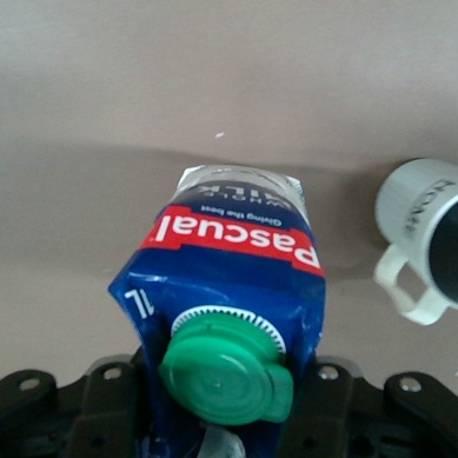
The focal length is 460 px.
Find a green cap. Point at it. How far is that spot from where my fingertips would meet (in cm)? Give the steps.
Where the fingertips would meet: at (230, 354), depth ≈ 16.4 cm
Green cap: at (220, 370), depth ≈ 11.5 cm
Forward = object depth − fingertip depth = 11.5 − 16.4 = -4.9 cm
Right of the fingertips ≈ 0.1 cm
Down from the fingertips ≈ -1.4 cm
Straight-line distance = √(forward² + right² + down²) = √((-4.9)² + 0.1² + (-1.4)²) = 5.1 cm
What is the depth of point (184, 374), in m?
0.117
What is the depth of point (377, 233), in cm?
36.5
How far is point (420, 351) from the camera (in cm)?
39.2
